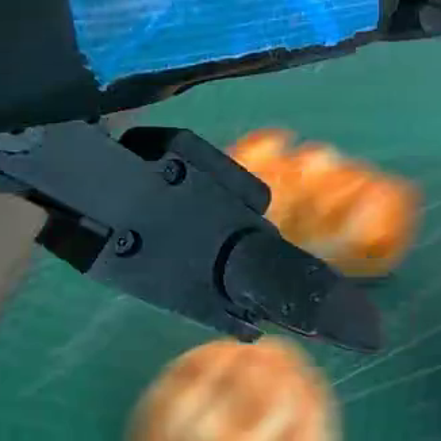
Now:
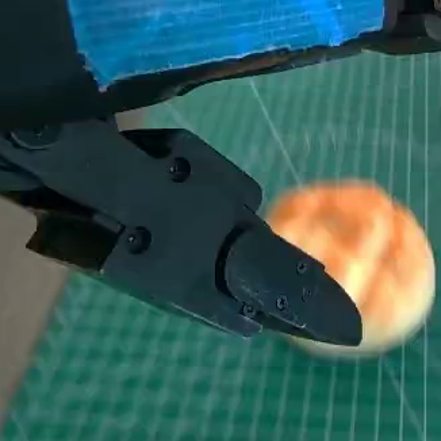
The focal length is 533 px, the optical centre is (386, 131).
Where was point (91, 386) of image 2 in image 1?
out of view
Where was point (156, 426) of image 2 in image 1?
out of view
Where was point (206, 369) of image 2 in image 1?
out of view
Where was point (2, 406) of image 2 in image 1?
out of view
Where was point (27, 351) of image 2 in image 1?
out of view
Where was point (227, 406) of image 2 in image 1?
out of view
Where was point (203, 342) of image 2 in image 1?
out of view
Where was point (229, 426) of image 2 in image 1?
out of view
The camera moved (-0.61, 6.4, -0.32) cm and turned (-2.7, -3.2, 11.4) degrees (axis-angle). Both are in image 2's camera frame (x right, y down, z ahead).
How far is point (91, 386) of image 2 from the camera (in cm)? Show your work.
Match in image 1: out of view, so can't triangulate
Depth ≈ 21.1 cm
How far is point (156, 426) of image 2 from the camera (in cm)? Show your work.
Match in image 1: out of view, so can't triangulate
Depth ≈ 20.3 cm
